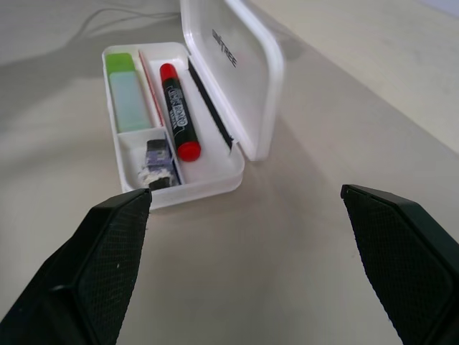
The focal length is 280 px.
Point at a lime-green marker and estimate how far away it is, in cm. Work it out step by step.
Position in the image: (131, 111)
Opposite edges: (111, 94), (140, 89)
Size in the image = sqrt((140 - 111)^2 + (94 - 89)^2) = 29 px
Physical size: about 2.7 cm
Depth = focal length * physical size / size in the image = 280 * 2.7 / 29 = 26.1 cm
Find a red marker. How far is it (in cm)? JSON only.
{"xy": [187, 144], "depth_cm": 21.3}
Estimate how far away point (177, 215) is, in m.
0.194
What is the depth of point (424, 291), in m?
0.061
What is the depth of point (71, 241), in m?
0.063
